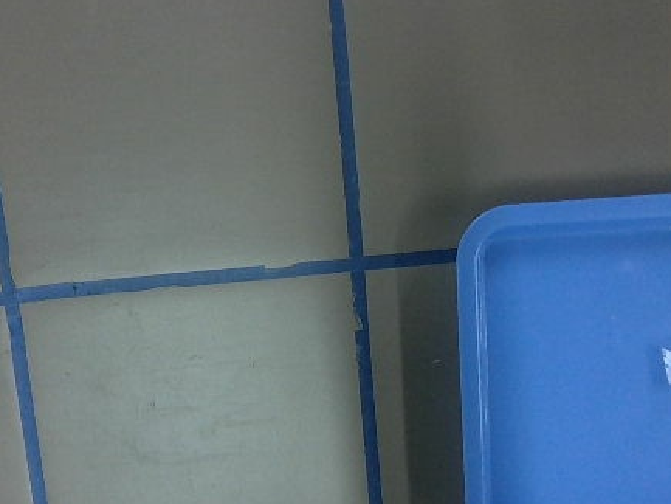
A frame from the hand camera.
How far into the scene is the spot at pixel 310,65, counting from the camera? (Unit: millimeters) 490 mm
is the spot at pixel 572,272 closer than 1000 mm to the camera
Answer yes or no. Yes
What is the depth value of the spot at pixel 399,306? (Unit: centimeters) 50.4 cm
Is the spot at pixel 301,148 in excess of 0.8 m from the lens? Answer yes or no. No
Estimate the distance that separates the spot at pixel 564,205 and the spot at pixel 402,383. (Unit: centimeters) 16.4 cm
